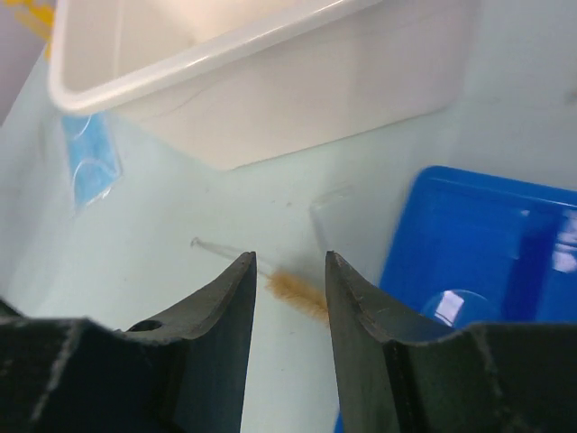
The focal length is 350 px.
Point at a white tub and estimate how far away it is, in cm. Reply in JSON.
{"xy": [321, 71], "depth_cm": 24.8}
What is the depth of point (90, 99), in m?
0.233
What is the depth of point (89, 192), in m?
0.474
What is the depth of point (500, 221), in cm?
25.7
